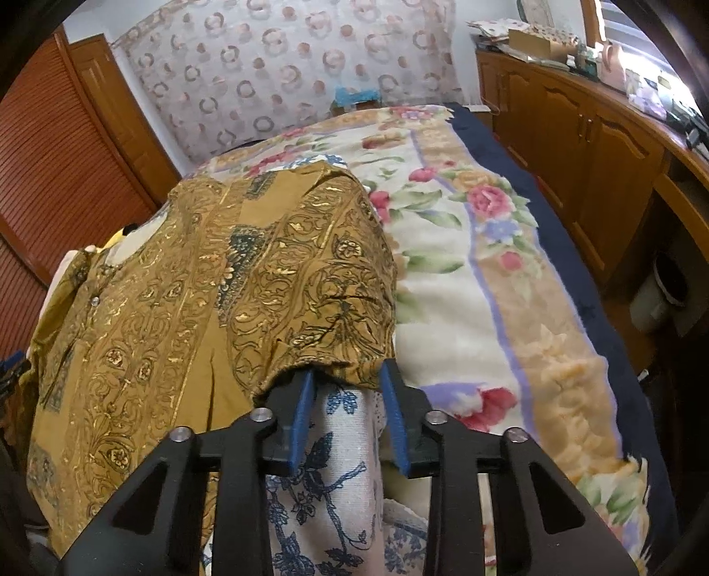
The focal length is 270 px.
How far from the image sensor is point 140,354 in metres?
0.15

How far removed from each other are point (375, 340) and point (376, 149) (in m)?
0.85

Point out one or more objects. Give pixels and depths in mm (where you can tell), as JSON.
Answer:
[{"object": "wooden cabinet", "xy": [576, 132]}, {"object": "floral blanket", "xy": [465, 265], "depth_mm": 456}]

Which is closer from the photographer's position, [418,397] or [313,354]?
[418,397]

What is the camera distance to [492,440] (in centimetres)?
6.5

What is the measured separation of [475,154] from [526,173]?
168 mm

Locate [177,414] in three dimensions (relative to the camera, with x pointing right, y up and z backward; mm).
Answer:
(-93, -66, -115)

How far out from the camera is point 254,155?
1096 mm

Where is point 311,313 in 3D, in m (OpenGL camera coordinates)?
(-0.019, -0.010, -0.136)

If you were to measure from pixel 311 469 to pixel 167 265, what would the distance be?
8.81 inches

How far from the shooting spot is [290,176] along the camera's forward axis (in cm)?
23.5

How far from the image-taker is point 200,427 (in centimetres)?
10.8

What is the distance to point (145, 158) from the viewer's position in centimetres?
140.2

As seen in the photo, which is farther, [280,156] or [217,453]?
[280,156]

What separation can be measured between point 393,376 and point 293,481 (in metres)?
0.07

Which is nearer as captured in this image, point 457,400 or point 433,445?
point 433,445

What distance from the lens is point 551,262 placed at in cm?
41.1

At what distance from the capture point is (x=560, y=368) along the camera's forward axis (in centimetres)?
29.0
